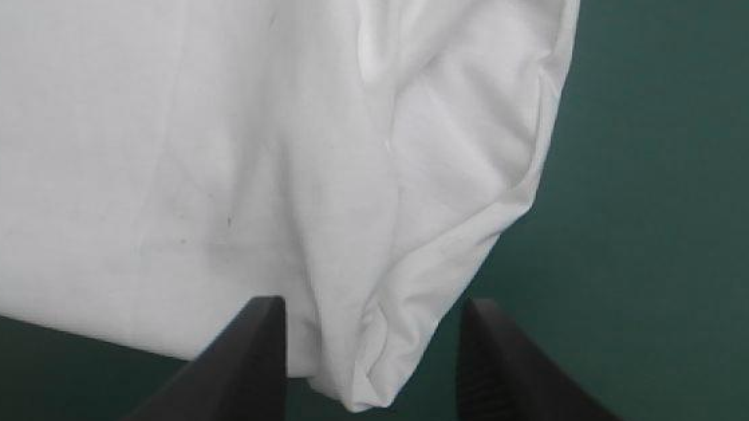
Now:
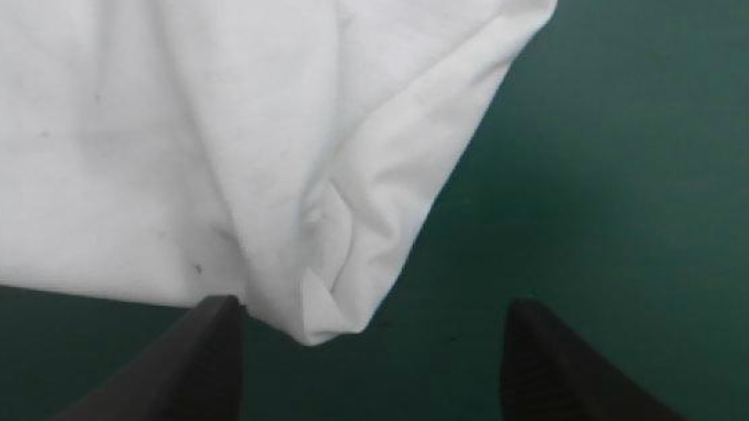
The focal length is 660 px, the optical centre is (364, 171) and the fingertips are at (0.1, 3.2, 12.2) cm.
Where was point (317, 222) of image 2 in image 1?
[369, 323]
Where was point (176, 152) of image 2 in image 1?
[280, 264]
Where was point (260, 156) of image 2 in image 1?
[342, 274]
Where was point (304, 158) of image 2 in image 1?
[370, 279]
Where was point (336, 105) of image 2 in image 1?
[391, 247]
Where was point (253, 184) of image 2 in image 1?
[336, 292]
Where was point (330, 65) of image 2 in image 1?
[392, 220]
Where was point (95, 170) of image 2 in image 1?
[217, 271]
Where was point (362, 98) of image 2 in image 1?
[402, 244]
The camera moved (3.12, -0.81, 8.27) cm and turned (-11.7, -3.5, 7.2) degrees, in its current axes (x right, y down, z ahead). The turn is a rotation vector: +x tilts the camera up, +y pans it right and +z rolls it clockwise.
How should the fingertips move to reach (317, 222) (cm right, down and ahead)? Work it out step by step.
Same point in image 1: (369, 323)
Lens distortion: small
Corrected for the turn = (369, 323) rotated by (11.7, 3.5, -7.2) degrees = (419, 182)
Shift in x = 419 − 317 = 102 px
Pixels from centre = 419 − 364 = 55 px
Depth = (focal length × move right − pixels from centre × move ahead) ÷ shift = (660 × 3.12 − 55 × 8.27) ÷ 102 = (2059.2 − 454.85) ÷ 102 = 1604.35 ÷ 102 = 15.7 cm
Right of the camera = (x − centre x) × depth ÷ focal length = (317 − 364) × 15.7 ÷ 660 = -1.1 cm
Down from the camera = (y − centre y) × depth ÷ focal length = (222 − 171) × 15.7 ÷ 660 = 1.2 cm
Offset = (right, down, depth) − fingertips = (-1.1, 1.2, 15.7) − (0.1, 3.2, 12.2) = (-1.2, -2.0, 3.5) cm
If I closed now, would that point be between the fingertips? no
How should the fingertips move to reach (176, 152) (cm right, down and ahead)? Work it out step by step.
Same point in image 1: (280, 264)
Lens distortion: small
Corrected for the turn = (280, 264) rotated by (11.7, 3.5, -7.2) degrees = (325, 136)
Shift in x = 325 − 176 = 149 px
Pixels from centre = 325 − 364 = -39 px
Depth = (focal length × move right − pixels from centre × move ahead) ÷ shift = (660 × 3.12 − (-39) × 8.27) ÷ 149 = (2059.2 − (-322.53)) ÷ 149 = 2381.73 ÷ 149 = 16.0 cm
Right of the camera = (x − centre x) × depth ÷ focal length = (176 − 364) × 16.0 ÷ 660 = -4.6 cm
Down from the camera = (y − centre y) × depth ÷ focal length = (152 − 171) × 16.0 ÷ 660 = -0.5 cm
Offset = (right, down, depth) − fingertips = (-4.6, -0.5, 16.0) − (0.1, 3.2, 12.2) = (-4.7, -3.7, 3.8) cm
If I closed now, would that point be between the fingertips? no
